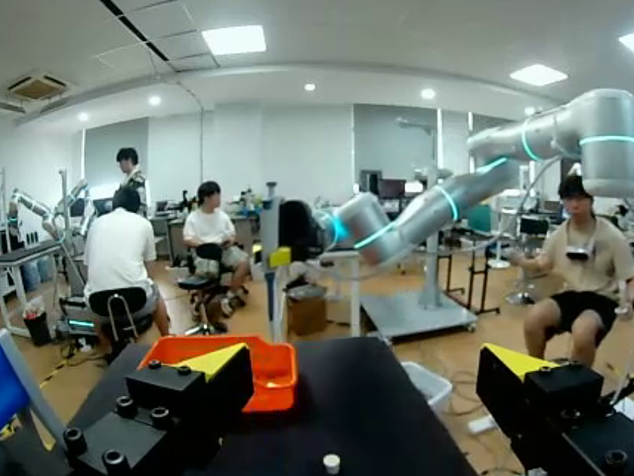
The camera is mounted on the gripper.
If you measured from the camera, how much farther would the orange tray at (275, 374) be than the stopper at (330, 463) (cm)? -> Around 26.9 centimeters
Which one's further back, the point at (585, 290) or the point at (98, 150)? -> The point at (98, 150)
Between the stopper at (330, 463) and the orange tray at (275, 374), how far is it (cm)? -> Around 28.8 centimeters
